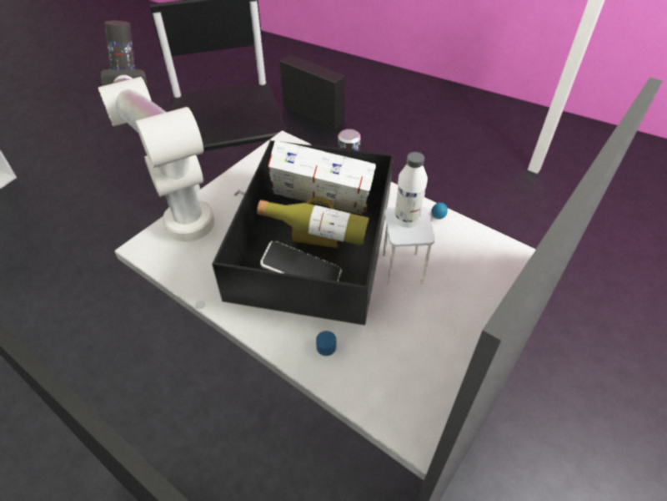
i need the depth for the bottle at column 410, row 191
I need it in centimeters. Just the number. 94.1
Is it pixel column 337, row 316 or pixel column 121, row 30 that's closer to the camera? pixel column 337, row 316
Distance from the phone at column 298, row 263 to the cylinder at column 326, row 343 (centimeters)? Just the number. 18.6
